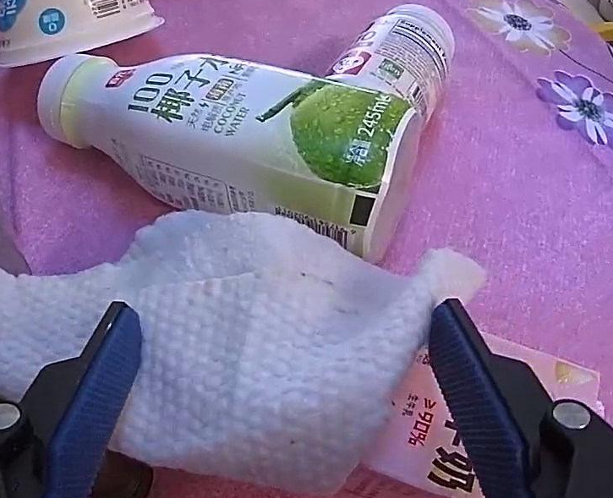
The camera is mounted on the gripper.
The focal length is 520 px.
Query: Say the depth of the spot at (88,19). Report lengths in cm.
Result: ~19.8 cm.
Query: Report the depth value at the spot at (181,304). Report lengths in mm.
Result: ~125 mm.
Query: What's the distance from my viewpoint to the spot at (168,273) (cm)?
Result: ~13.4 cm.
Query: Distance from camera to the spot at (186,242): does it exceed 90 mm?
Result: Yes.
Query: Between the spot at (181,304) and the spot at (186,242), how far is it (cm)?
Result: ~2.1 cm.
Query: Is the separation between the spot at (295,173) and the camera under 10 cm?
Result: No.
